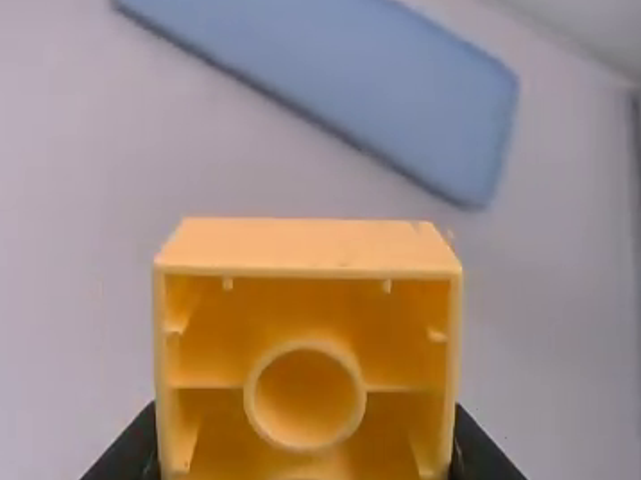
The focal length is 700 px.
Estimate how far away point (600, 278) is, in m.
0.596
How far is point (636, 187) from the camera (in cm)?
73.3
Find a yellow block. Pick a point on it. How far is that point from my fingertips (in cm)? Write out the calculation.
Where the fingertips would meet: at (294, 441), depth: about 9.5 cm
Yellow block: at (308, 332), depth: about 7.5 cm
Forward = object depth - fingertip depth = 7.5 - 9.5 = -2.0 cm
Right of the fingertips: about 0.1 cm
Down from the fingertips: about -1.9 cm
Distance = sqrt(forward^2 + right^2 + down^2) = sqrt((-2.0)^2 + 0.1^2 + (-1.9)^2) = 2.8 cm
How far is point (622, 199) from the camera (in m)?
0.704
